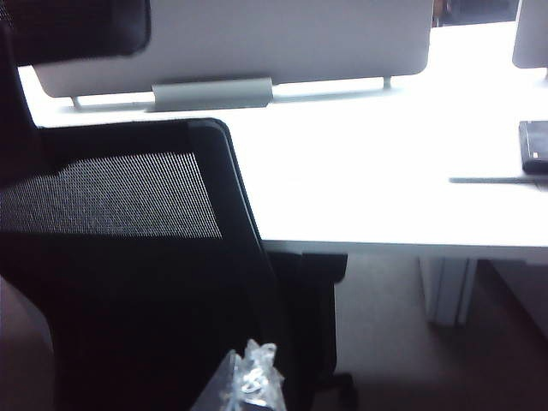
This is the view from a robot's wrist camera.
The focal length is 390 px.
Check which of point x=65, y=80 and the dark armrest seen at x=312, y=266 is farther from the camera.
point x=65, y=80

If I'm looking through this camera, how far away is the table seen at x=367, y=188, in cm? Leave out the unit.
65.1

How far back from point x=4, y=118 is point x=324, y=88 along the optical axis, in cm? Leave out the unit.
80.3

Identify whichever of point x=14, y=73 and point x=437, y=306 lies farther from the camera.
point x=437, y=306

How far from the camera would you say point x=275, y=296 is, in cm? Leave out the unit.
53.8

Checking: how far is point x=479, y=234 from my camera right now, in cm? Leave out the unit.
52.3

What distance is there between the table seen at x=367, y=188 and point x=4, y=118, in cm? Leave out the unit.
49.9

